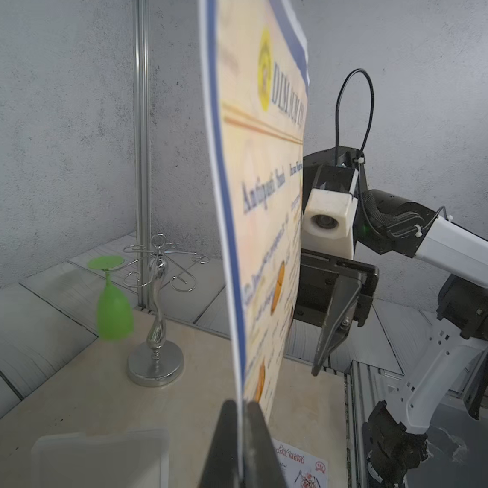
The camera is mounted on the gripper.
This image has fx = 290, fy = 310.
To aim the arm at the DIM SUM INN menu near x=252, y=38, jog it 0.005 meters to the right and 0.100 meters up.
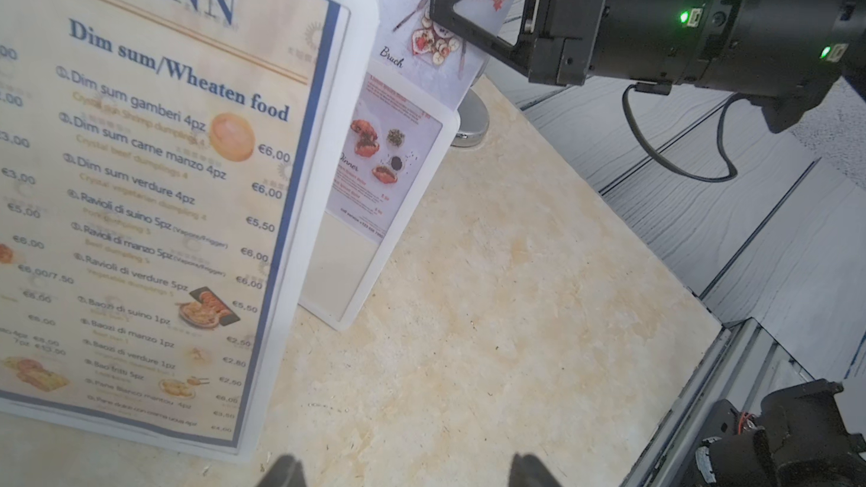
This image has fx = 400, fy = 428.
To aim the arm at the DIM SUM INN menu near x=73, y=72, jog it 0.124 meters to the left and 0.074 meters up.
